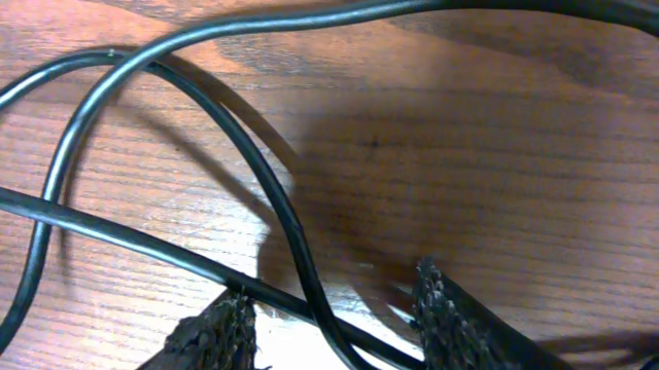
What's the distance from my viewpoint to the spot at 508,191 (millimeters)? 90 mm
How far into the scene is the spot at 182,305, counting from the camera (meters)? 0.111 m
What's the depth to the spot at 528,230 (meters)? 0.091 m
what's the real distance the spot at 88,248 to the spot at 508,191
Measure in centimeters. 13.4 cm
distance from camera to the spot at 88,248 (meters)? 0.113 m
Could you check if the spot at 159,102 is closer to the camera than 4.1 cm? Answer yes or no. no
